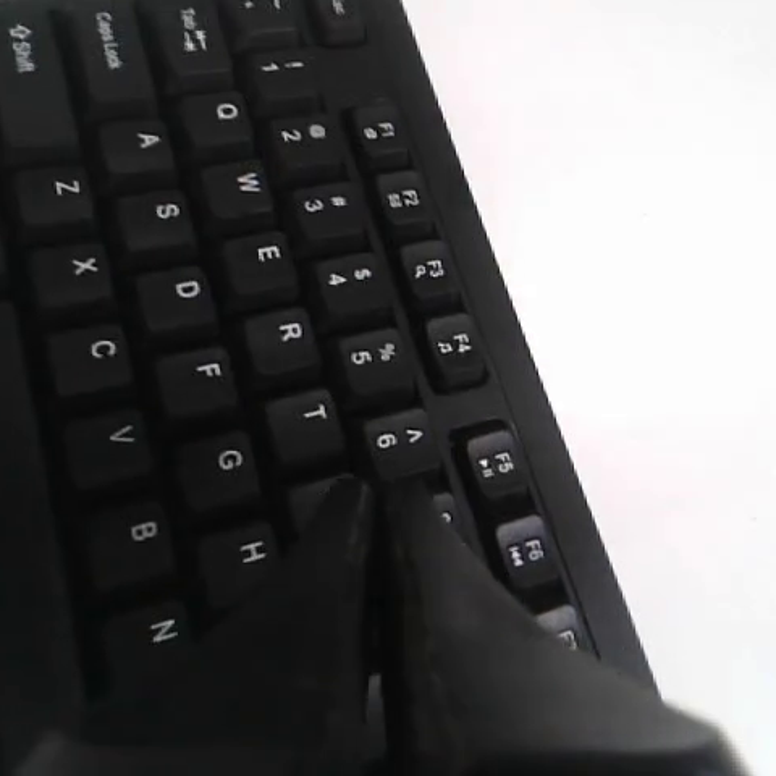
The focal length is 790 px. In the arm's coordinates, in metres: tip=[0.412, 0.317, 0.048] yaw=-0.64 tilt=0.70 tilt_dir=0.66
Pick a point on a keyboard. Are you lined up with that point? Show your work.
Keyboard: pixel (177, 282)
Spot straight below the gripper: (325, 586)
Error right in the image ≈ -0.034 m
Error up in the image ≈ 0.062 m
Image right, in the arm's axes = (cos(yaw), sin(yaw)) = (cos(-0.64), sin(-0.64)) = (0.802, -0.597)
Image up, in the arm's axes = (-sin(yaw), cos(yaw)) = (0.597, 0.802)
Move = error right × image right + error up × image up = -0.034 × (0.802, -0.597) + 0.062 × (0.597, 0.802) = (0.010, 0.070) m
Goal = tip + move = (0.412, 0.317) + (0.010, 0.070) = (0.422, 0.387) m
Distance to move = √(0.010² + 0.070²) = 0.071 m
Lined up (within 0.02 m)? 0.071 ≥ 0.02, so no
